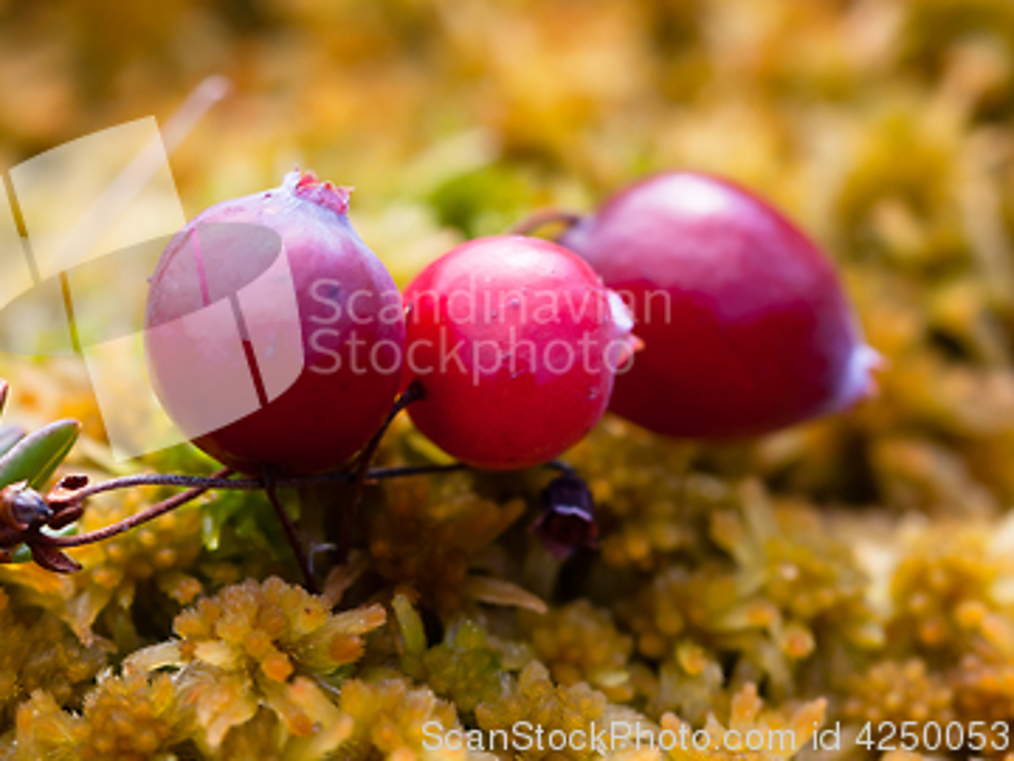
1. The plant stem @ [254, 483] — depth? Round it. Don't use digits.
six centimetres
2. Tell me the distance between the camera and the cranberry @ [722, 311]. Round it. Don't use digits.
seven centimetres
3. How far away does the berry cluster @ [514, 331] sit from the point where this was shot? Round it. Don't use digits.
six centimetres
